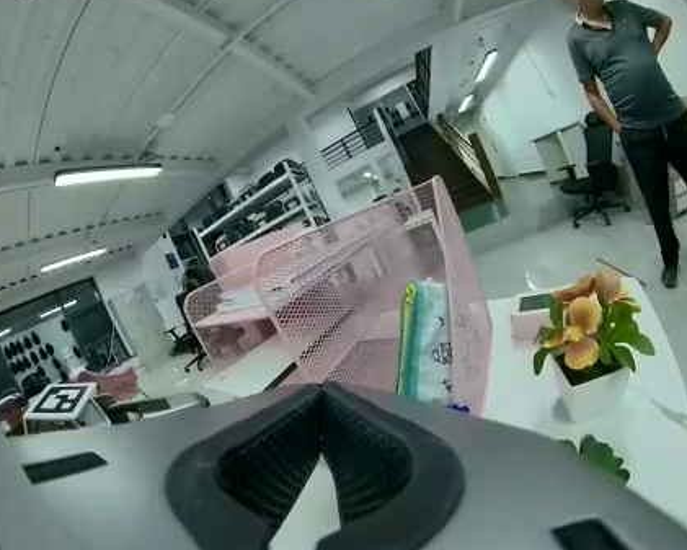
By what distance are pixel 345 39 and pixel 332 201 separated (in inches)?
77.74

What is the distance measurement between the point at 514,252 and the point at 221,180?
173.47 inches

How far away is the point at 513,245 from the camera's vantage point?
257.3 centimetres

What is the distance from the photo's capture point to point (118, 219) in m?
3.344

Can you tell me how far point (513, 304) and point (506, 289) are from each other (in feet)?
6.529

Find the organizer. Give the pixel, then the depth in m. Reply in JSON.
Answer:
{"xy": [343, 278], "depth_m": 0.266}

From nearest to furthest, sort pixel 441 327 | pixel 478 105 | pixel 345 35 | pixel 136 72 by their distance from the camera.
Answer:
pixel 441 327 → pixel 136 72 → pixel 345 35 → pixel 478 105

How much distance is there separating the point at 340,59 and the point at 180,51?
190.4 cm

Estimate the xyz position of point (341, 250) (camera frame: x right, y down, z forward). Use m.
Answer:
(-0.002, -0.027, 0.274)

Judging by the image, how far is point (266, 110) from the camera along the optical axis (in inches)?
112.59

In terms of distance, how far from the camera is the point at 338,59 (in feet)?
7.865

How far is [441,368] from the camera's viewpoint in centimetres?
25.4

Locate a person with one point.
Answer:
(638, 92)

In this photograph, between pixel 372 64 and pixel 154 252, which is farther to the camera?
pixel 154 252

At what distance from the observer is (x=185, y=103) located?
189.8cm

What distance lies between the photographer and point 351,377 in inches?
9.39

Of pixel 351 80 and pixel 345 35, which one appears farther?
pixel 351 80

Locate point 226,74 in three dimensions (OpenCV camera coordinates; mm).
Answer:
(-1154, -2003, 1851)

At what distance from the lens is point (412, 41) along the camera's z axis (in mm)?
2244
